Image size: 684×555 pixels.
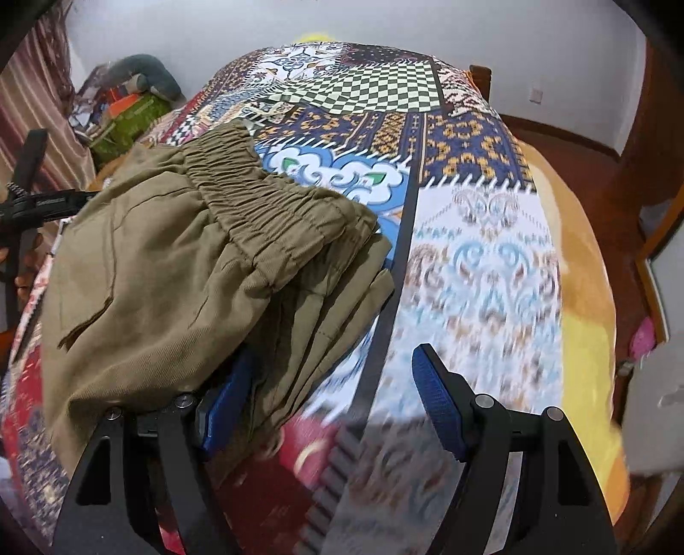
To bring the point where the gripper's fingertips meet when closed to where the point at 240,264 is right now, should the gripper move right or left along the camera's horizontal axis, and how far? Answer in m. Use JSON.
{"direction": "left", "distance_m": 0.039}

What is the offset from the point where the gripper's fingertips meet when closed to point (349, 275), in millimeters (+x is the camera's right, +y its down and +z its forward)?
(7, -40, 9)

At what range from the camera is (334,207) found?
0.121 metres

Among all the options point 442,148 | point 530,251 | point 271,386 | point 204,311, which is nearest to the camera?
point 204,311

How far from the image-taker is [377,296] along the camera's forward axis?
0.139 meters

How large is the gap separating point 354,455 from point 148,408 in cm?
8.5

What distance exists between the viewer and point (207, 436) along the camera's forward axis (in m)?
0.060

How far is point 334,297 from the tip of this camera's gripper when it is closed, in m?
0.029

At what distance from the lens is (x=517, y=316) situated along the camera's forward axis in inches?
4.52

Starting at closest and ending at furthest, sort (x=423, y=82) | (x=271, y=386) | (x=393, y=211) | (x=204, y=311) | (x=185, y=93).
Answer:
(x=204, y=311), (x=271, y=386), (x=393, y=211), (x=423, y=82), (x=185, y=93)

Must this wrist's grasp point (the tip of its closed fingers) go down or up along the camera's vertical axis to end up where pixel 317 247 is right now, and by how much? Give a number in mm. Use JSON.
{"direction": "up", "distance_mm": 51}

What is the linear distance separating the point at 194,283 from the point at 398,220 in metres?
0.135

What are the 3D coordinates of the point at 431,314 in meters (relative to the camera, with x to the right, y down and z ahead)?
(0.051, 0.017, 0.130)

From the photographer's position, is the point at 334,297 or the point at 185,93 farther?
the point at 185,93

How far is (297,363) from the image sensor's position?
116 millimetres

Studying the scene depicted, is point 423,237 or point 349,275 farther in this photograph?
point 423,237

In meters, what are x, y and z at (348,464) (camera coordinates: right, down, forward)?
(0.006, 0.078, 0.093)

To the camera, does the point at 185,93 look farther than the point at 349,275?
Yes

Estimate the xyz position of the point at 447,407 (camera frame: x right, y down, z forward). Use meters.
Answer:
(0.036, 0.040, 0.072)

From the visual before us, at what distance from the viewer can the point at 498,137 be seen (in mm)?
184

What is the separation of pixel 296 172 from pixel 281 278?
14.0 cm

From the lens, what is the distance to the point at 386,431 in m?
0.100

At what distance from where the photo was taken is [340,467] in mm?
93

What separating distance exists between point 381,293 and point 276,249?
0.063 metres

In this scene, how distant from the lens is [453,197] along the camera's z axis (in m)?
0.170

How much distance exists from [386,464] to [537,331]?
3.95 inches

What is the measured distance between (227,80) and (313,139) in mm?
474
